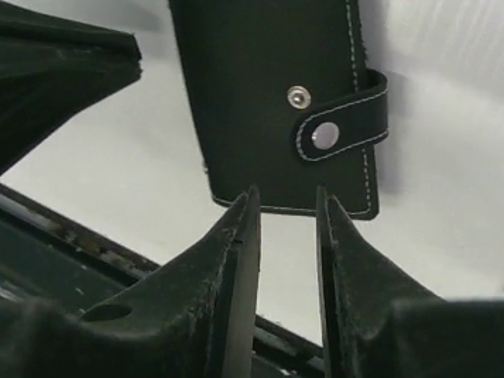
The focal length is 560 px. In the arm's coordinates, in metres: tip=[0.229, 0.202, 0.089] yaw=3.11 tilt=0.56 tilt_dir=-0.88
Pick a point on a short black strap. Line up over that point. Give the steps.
Short black strap: pixel (349, 123)
Going straight down, the gripper lands at: (346, 129)
Error right in the image ~ 0.000 m
Error up in the image ~ 0.001 m
Image right, in the arm's axes = (cos(yaw), sin(yaw)) = (cos(3.11), sin(3.11)) = (-1.000, 0.032)
Image up, in the arm's axes = (-sin(yaw), cos(yaw)) = (-0.032, -1.000)
Move = error right * image right + error up * image up = 0.000 * (-1.000, 0.032) + 0.001 * (-0.032, -1.000) = (0.000, -0.001) m
Target = tip + move = (0.229, 0.202) + (0.000, -0.001) = (0.229, 0.201) m
Distance to move = sqrt(0.000**2 + (-0.001)**2) = 0.001 m
Lined up already (within 0.02 m)? 0.001 < 0.02, so yes
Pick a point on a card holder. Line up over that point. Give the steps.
Card holder: pixel (288, 106)
Going straight down, the gripper lands at: (346, 129)
Error right in the image ~ -0.027 m
Error up in the image ~ 0.000 m
Image right, in the arm's axes = (cos(yaw), sin(yaw)) = (cos(3.11), sin(3.11)) = (-1.000, 0.032)
Image up, in the arm's axes = (-sin(yaw), cos(yaw)) = (-0.032, -1.000)
Move = error right * image right + error up * image up = -0.027 * (-1.000, 0.032) + 0.000 * (-0.032, -1.000) = (0.027, -0.001) m
Target = tip + move = (0.229, 0.202) + (0.027, -0.001) = (0.256, 0.201) m
Distance to move = sqrt(0.027**2 + (-0.001)**2) = 0.027 m
Lined up already (within 0.02 m)? 0.027 >= 0.02, so no
